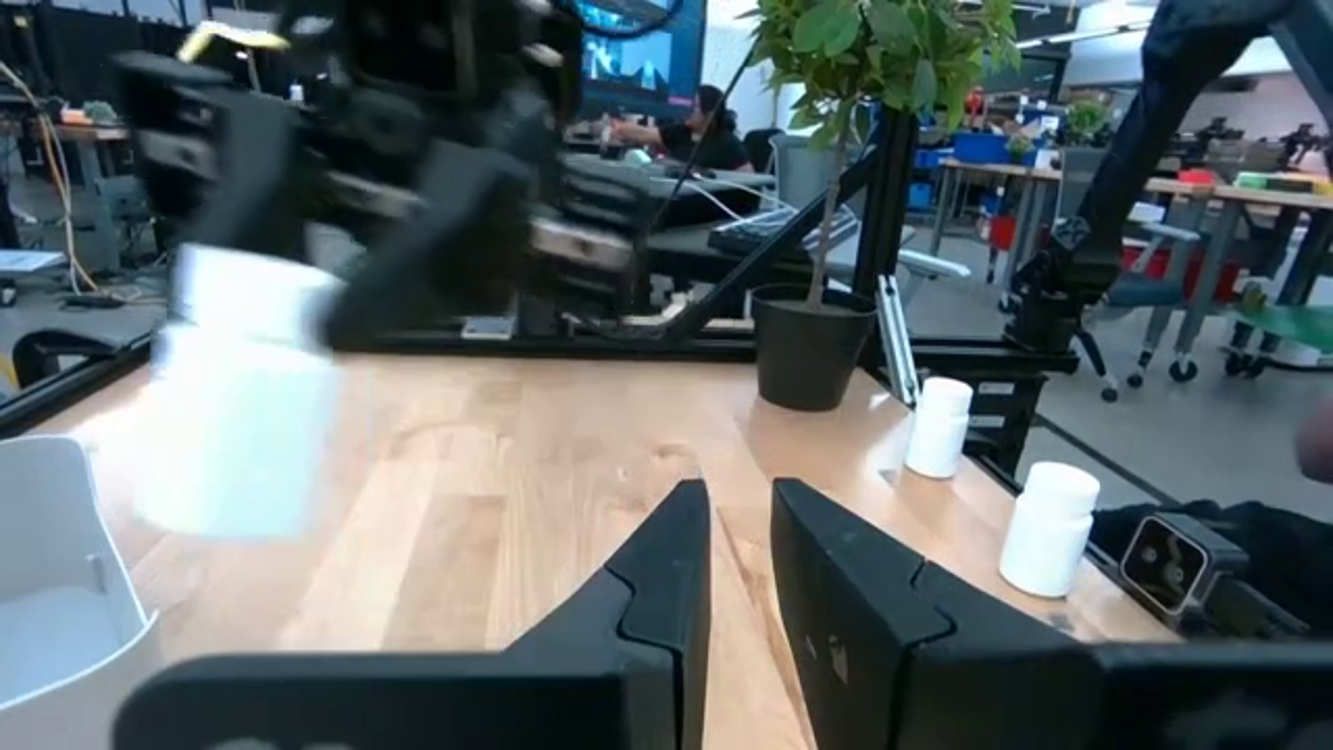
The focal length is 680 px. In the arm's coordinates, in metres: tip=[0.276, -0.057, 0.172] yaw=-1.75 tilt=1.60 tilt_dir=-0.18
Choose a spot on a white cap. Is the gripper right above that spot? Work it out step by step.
White cap: at (1063, 490)
Going straight down, the gripper lands: below the picture
Error right in the picture ≈ 0.218 m
Error up in the picture ≈ 0.242 m
Picture right, in the arm's axes = (cos(yaw), sin(yaw)) = (cos(-1.75), sin(-1.75)) = (-0.178, -0.984)
Picture up, in the arm's axes = (-sin(yaw), cos(yaw)) = (0.984, -0.178)
Move = error right × picture right + error up × picture up = 0.218 × (-0.178, -0.984) + 0.242 × (0.984, -0.178) = (0.199, -0.258) m
New position = tip + move = (0.276, -0.057) + (0.199, -0.258) = (0.475, -0.315) m
Distance to move = √(0.199² + (-0.258)²) = 0.326 m
Lined up (within 0.02 m)? 0.326 ≥ 0.02, so no
